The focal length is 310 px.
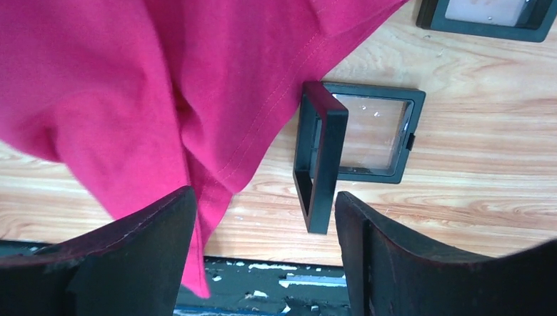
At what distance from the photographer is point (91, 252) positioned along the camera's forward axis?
7.3cm

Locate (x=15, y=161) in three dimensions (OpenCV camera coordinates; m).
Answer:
(-0.195, 0.003, 0.223)

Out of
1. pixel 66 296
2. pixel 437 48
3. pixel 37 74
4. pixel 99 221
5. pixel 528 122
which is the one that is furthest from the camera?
pixel 99 221

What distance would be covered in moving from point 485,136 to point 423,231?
0.09 meters

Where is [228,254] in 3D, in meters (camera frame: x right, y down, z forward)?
(-0.044, 0.083, 0.266)

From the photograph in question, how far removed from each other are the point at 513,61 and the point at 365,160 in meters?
0.11

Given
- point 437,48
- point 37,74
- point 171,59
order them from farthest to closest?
point 437,48 → point 171,59 → point 37,74

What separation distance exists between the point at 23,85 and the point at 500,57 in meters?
0.27

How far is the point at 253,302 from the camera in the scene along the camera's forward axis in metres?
0.29

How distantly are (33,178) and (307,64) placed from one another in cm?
22.0

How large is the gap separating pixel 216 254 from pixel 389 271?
8.40 inches

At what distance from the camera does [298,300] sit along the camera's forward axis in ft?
0.96

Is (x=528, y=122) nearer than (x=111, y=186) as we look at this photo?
No

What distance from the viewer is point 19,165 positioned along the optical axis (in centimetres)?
22.4

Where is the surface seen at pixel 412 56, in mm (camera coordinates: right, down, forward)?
(86, -65, 197)

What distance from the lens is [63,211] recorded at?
0.798 ft

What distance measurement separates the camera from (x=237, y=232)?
0.26 m

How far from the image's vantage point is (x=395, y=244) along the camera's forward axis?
79 millimetres

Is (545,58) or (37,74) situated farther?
(545,58)

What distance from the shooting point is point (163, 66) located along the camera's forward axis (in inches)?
6.36

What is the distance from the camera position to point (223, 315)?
0.29 meters

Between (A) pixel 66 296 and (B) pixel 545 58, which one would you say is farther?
(B) pixel 545 58
